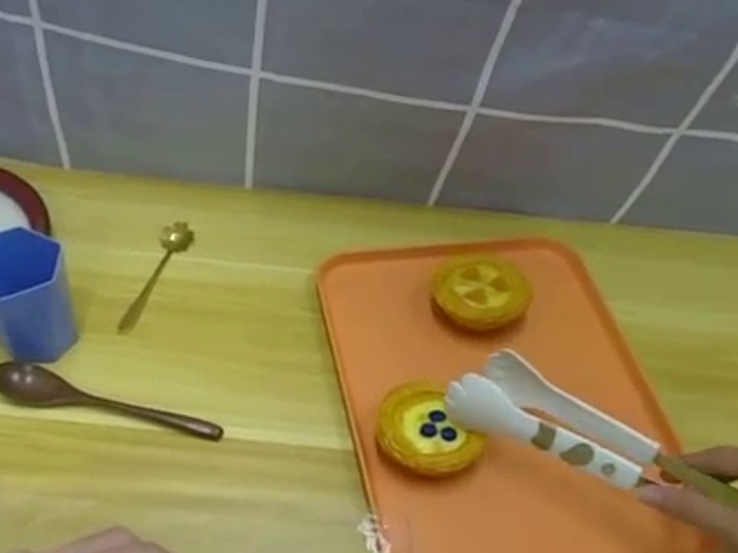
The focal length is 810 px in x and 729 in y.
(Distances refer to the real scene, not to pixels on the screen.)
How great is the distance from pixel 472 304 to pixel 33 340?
30.7 cm

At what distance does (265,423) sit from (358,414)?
2.47 inches

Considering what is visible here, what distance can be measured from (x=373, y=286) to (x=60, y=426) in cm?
25.4

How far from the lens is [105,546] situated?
336mm

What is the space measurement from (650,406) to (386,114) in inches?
11.65

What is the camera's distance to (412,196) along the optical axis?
2.286ft

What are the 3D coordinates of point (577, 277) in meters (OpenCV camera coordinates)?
(0.161, 0.001, 0.643)

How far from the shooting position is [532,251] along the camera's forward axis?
668 mm

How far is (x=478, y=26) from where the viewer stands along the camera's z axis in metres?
0.538

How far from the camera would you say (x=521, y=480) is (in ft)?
1.710

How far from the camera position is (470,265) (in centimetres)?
62.5

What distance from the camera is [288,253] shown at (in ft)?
2.131

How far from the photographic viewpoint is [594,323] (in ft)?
2.007

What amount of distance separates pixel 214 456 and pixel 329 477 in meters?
0.077

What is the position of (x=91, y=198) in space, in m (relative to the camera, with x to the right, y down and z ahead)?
(-0.233, -0.073, 0.677)

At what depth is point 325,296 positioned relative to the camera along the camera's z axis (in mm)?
618

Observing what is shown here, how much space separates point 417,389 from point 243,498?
13.7cm

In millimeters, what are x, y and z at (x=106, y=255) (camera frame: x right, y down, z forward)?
(-205, -18, 626)
